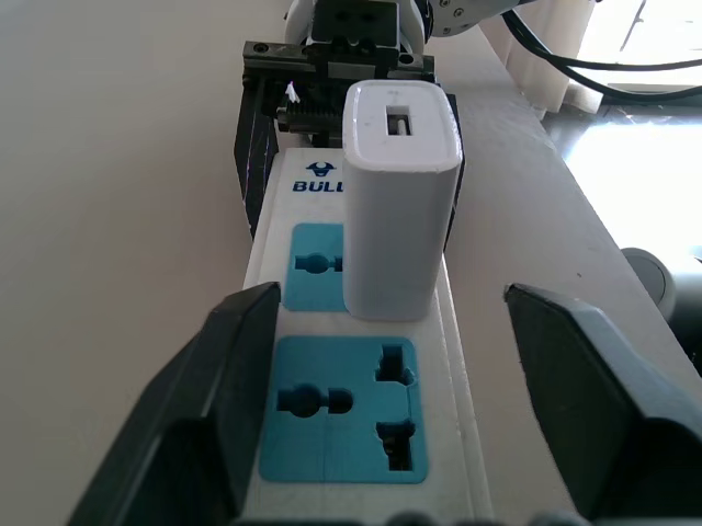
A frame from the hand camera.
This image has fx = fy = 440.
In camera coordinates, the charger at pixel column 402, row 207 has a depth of 8.3 cm.
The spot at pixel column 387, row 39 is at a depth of 17.2 cm.
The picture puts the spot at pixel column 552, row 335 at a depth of 8.3 cm.
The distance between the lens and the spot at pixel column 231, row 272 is 17.0 cm.
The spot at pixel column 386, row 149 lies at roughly 8.1 cm from the camera.
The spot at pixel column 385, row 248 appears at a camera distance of 9.0 cm.
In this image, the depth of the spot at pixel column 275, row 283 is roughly 10.5 cm.
